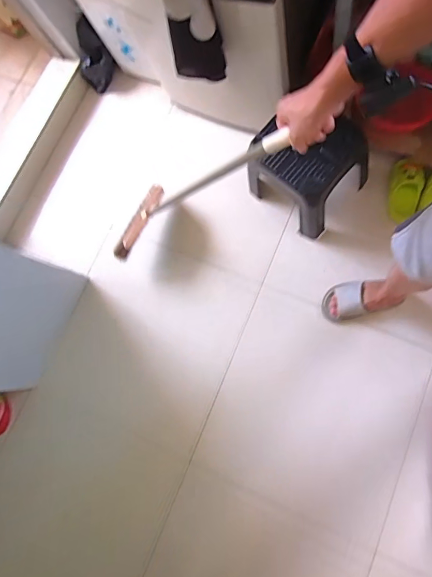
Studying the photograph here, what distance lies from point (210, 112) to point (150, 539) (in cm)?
143.5

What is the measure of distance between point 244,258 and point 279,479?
2.404 ft

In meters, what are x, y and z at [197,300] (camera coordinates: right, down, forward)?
(-0.050, 0.031, 1.468)

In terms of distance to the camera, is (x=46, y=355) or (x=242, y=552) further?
(x=46, y=355)

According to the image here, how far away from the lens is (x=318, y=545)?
1.26 meters

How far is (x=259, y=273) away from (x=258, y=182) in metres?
0.32

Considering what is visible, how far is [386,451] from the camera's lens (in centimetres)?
126.8

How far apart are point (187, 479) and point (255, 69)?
4.462ft

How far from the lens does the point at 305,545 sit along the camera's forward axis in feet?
4.14

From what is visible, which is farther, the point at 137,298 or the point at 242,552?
the point at 137,298

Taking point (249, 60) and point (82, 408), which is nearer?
point (249, 60)

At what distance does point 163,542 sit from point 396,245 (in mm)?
1151

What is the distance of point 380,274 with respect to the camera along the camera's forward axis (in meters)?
1.24

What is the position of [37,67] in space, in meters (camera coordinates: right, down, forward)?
(-0.711, -0.917, 1.680)

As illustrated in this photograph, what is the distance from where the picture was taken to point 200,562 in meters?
1.29

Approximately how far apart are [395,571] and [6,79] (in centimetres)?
220.3

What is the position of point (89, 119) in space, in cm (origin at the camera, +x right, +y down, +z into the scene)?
(-47.7, -67.3, 159.7)

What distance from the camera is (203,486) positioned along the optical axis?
1.35 metres

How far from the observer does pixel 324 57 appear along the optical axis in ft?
3.66

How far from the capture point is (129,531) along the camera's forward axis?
137.1 cm

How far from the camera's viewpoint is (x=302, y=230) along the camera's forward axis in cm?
134.3
